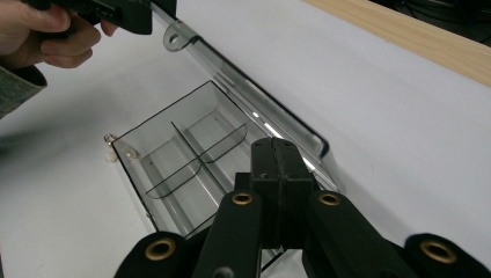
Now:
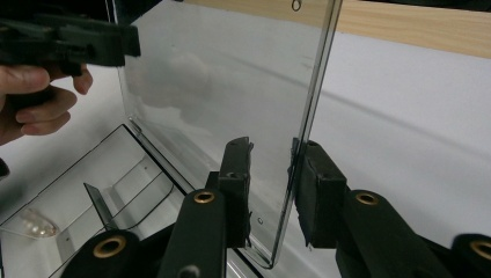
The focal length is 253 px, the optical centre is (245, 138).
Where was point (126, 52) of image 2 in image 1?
moved
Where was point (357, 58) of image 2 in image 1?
[397, 67]
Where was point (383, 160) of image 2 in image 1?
[408, 147]
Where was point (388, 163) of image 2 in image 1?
[411, 150]
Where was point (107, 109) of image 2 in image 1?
[170, 62]
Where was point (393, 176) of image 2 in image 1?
[413, 159]
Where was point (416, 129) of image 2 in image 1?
[434, 130]
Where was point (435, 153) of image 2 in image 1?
[444, 149]
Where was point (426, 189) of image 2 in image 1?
[434, 170]
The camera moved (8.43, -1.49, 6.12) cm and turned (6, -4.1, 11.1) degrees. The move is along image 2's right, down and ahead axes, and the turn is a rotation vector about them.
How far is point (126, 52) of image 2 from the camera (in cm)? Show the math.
In image 1: it moved, so can't triangulate
Depth by eye ~ 20.3 cm
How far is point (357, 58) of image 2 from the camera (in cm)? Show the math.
In image 1: (397, 67)
Lens distortion: small
With the camera's turn undone = (397, 67) rotated by (-6, 4.1, -11.1) degrees = (403, 62)
Disparity in x = 403 - 357 = 46 px
Pixels from centre = 403 - 245 = 158 px
Depth = (focal length * move right - pixels from centre * move ahead) / disparity = (253 * 8.43 - 158 * 6.12) / 46 = (2132.79 - 966.96) / 46 = 1165.83 / 46 = 25.3 cm
